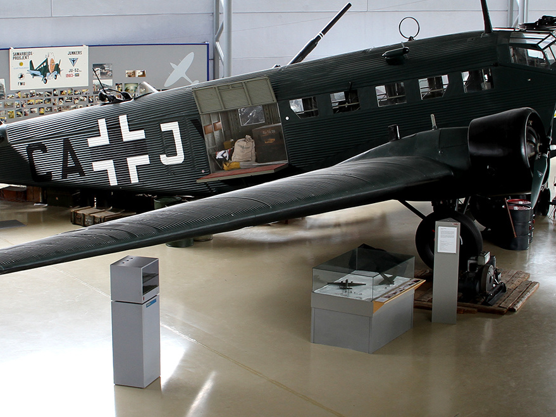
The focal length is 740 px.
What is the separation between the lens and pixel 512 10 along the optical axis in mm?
26797

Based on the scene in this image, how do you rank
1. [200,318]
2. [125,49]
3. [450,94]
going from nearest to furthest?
[200,318] < [450,94] < [125,49]

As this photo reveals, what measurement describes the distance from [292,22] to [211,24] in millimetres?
2737

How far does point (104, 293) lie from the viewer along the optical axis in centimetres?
1064

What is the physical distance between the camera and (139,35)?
22202 millimetres

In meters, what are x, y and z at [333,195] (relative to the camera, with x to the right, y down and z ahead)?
(0.67, -0.16, 8.94)

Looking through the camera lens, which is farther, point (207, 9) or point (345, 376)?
point (207, 9)

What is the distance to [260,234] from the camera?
1398 cm

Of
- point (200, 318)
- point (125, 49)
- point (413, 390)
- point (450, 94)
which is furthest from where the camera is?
point (125, 49)

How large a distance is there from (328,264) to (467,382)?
2110 mm

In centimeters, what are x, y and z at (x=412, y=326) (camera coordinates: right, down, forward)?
(170, 149, 945)

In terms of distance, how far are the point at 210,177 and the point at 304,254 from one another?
2.18 metres

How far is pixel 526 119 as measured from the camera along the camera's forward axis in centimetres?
940

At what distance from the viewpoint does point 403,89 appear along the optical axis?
12.1 m

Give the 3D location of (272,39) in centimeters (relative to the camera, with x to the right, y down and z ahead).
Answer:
(-19, -550, 2377)

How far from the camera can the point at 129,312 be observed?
7582 millimetres

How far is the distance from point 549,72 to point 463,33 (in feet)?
4.98

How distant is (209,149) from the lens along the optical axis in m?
13.1

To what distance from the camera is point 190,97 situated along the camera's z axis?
1321cm

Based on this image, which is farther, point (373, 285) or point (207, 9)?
point (207, 9)

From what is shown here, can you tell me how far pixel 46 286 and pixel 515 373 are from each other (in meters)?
6.58

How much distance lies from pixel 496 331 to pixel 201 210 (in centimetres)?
411

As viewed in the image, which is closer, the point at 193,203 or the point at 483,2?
the point at 193,203
